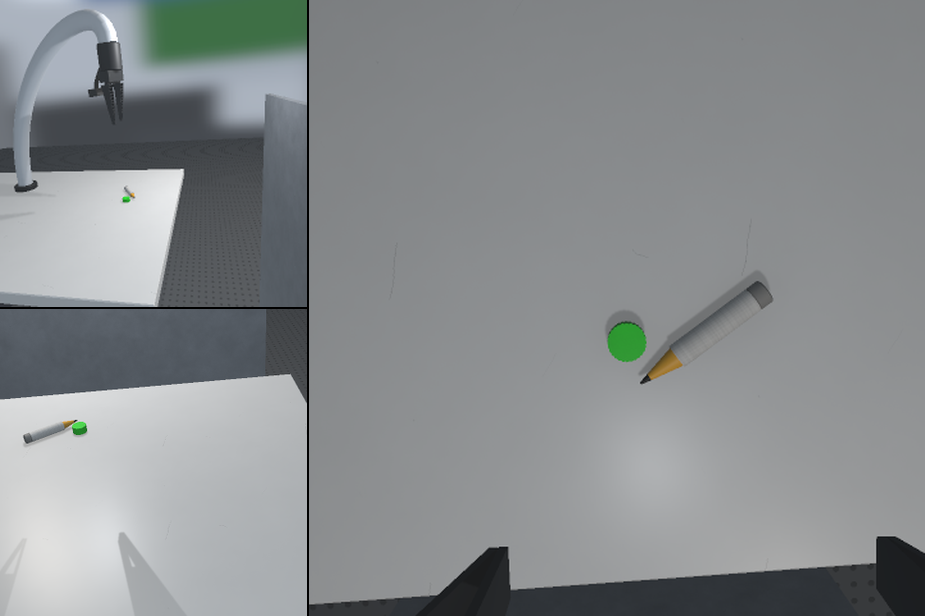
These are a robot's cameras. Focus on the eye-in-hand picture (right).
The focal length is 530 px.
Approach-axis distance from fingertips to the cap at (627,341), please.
~25.8 centimeters

